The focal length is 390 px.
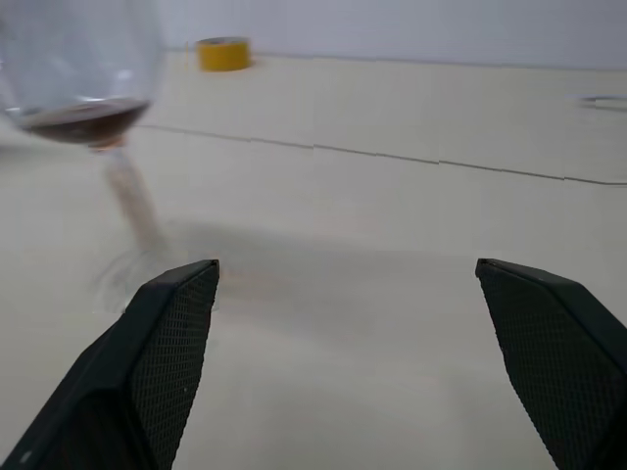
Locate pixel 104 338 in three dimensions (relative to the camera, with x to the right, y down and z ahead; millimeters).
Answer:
(-33, 17, 63)

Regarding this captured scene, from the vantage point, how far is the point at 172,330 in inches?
2.79

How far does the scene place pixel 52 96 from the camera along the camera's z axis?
16.4 centimetres

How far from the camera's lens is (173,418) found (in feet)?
0.23

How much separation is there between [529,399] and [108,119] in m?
0.19

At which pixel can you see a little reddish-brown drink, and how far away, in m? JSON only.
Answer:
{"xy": [83, 117], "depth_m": 0.170}

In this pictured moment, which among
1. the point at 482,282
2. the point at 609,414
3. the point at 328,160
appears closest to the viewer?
the point at 609,414

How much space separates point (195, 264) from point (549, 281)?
7.8 cm

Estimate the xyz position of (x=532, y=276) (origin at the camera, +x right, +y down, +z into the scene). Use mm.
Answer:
(46, 8, 79)

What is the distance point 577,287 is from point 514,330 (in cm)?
1.7

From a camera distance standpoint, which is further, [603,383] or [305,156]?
[305,156]

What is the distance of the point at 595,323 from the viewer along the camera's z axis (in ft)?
0.21

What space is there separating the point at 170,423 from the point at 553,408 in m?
0.07

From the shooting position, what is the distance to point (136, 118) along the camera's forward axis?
7.17 inches

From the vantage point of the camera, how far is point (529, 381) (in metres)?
0.08

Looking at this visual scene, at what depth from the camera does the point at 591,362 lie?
62 millimetres

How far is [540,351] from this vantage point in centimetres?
7.5

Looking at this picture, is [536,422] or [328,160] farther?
[328,160]
